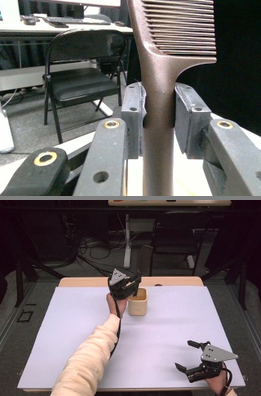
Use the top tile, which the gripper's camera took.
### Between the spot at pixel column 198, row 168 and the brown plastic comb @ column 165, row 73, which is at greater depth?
The spot at pixel column 198, row 168.

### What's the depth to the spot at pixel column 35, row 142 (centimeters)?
122.1 centimeters.

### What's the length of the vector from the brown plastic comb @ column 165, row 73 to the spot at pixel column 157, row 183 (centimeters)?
6.7 centimeters.

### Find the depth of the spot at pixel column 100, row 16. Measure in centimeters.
180.7 centimeters.

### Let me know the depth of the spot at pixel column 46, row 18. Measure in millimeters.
1177 millimeters.

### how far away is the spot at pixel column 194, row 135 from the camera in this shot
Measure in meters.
0.080 meters.

